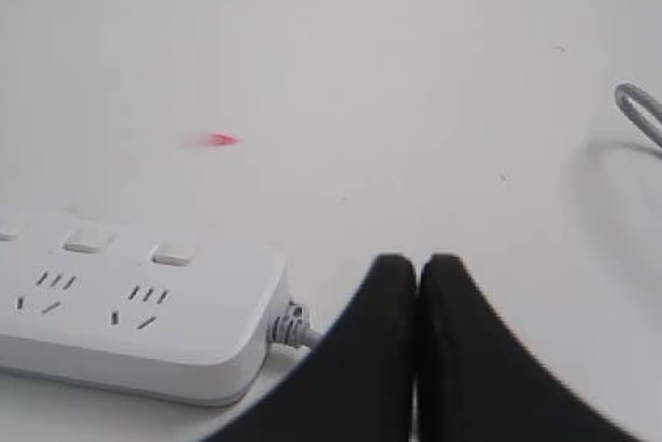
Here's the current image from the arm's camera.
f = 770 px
Considering only the image, should the switch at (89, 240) be slid left or right to align with the gripper?
right
Judging by the picture, is the gripper right of the power strip or left of it?
right
